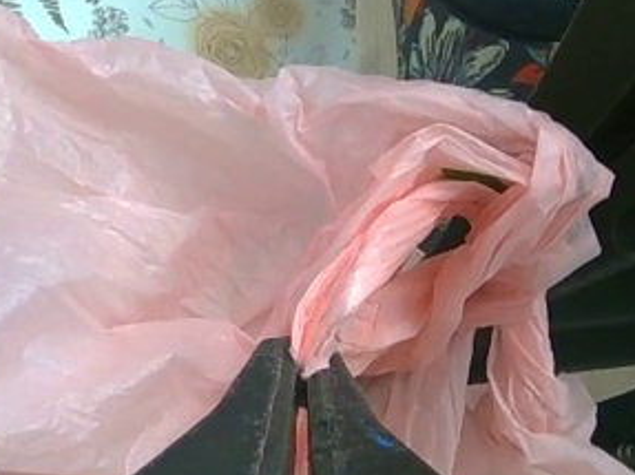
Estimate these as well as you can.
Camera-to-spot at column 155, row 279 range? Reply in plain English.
The distance between the lens and the spot at column 155, row 279 is 0.192 m.

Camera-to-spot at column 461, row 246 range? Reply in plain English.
The spot at column 461, row 246 has a depth from the camera of 0.168 m.

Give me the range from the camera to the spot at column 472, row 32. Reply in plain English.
The spot at column 472, row 32 has a depth from the camera of 0.369 m.

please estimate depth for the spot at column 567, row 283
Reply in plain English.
The photo places the spot at column 567, row 283 at a depth of 0.171 m.

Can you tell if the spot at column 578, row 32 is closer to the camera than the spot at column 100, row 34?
yes

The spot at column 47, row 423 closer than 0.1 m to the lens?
no

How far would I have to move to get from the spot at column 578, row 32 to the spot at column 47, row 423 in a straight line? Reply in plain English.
The spot at column 578, row 32 and the spot at column 47, row 423 sit about 0.126 m from each other.

